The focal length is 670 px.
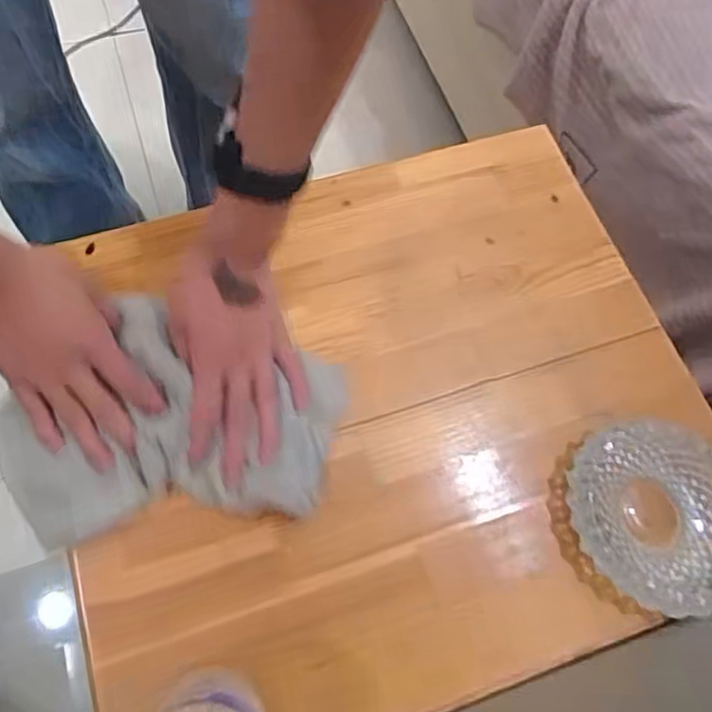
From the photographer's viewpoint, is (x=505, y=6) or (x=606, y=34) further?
(x=505, y=6)

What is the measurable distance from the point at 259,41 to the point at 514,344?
0.327 meters

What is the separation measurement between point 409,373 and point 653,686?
0.832 feet

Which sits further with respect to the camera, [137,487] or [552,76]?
[552,76]

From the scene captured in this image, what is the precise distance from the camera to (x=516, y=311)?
592 millimetres

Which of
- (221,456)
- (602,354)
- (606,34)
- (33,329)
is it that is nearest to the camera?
(33,329)

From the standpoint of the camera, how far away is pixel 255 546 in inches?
19.93

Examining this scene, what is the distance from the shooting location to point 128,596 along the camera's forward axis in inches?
18.67

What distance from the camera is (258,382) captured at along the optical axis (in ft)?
1.650

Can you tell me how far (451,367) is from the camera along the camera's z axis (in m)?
0.566

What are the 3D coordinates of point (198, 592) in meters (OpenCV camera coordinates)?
(-0.111, 0.157, 0.489)

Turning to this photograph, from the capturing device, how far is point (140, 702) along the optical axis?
0.466m

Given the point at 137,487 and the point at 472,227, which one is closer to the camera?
the point at 137,487

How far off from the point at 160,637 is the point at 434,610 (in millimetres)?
190

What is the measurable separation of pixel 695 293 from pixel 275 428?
1.905ft

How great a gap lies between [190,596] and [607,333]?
0.390 meters

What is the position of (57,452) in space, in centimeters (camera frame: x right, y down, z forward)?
(-21.3, 6.6, 47.4)

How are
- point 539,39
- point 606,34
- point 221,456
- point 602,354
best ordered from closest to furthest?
point 221,456 < point 602,354 < point 606,34 < point 539,39

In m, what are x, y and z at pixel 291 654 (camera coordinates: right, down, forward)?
(-0.048, 0.194, 0.496)

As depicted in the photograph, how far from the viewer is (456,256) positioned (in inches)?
23.66

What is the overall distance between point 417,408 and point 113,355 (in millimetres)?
239

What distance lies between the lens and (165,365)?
49.3 centimetres

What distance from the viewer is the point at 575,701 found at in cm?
55.3
